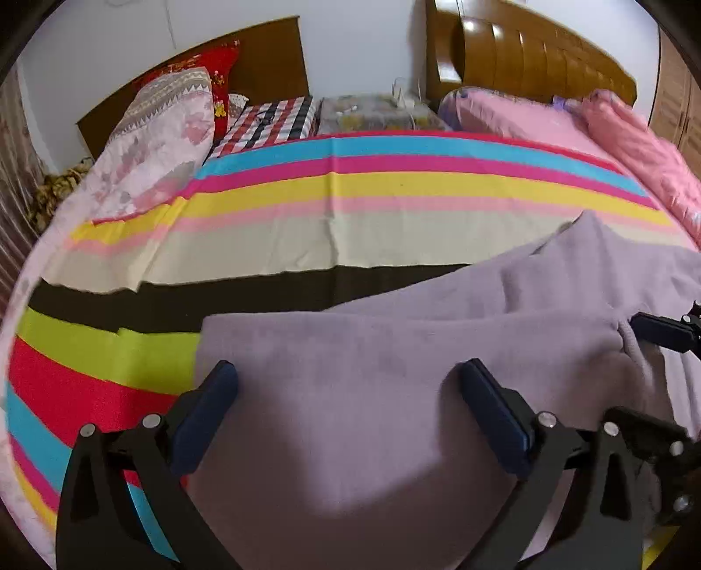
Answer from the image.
Which is closer to where the photo was taken from, the spot at pixel column 226, row 129 or the spot at pixel column 401, row 206? the spot at pixel column 401, row 206
Along the viewing direction, how far away is the spot at pixel column 375, row 272? 0.17 metres
What is the Euclidean distance between the spot at pixel column 226, row 129 and the spot at pixel column 401, row 206? 0.95 metres
Depth of the spot at pixel column 140, row 231 minus depth of the spot at pixel column 194, row 317? 0.07 metres
Depth of the spot at pixel column 207, row 323 from the viewer? 0.14 metres
Depth of the spot at pixel column 123, row 358 from the viewer? 0.14 metres
